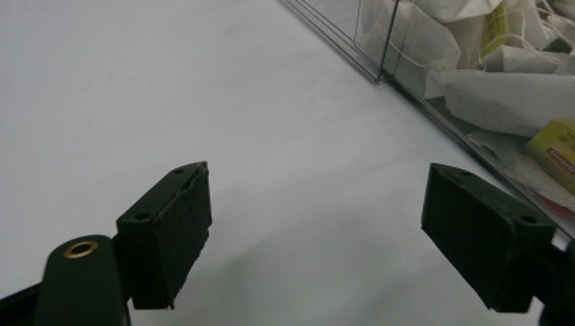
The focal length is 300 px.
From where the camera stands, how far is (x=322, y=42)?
0.681ft

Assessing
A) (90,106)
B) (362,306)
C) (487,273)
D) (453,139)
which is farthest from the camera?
(90,106)

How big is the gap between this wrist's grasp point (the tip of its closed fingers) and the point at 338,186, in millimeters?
27

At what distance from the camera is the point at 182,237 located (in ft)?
0.239

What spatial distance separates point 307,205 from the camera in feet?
0.430

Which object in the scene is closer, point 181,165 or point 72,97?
point 181,165

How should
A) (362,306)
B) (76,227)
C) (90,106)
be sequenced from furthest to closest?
(90,106) > (76,227) > (362,306)

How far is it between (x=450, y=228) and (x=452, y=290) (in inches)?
1.59

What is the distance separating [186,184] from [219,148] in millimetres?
76

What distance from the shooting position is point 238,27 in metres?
0.224

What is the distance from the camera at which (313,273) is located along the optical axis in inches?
4.46

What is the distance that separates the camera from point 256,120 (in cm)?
16.4

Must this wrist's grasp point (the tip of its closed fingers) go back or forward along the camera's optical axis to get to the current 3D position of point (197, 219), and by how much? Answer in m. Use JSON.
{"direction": "back", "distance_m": 0.032}

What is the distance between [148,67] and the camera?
0.197 metres

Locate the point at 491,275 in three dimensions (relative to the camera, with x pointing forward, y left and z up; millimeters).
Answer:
(68, -47, -26)

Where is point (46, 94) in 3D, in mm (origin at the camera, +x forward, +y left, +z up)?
(183, 151, 43)

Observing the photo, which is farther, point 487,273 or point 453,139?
point 453,139

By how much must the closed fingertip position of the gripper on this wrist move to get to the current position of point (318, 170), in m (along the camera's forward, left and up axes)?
(0.029, -0.005, 0.004)

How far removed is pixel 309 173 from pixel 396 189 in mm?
40

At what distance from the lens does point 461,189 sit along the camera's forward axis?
79mm

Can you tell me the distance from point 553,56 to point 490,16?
0.029 m

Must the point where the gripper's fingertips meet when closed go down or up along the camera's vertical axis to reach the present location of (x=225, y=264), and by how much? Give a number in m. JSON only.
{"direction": "down", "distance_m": 0.032}

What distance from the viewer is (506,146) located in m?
0.127

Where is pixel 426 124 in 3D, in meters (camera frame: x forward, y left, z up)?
(0.158, -0.075, 0.021)

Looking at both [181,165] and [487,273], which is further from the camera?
[181,165]

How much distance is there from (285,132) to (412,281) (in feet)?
0.299

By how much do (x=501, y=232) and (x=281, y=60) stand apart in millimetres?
165
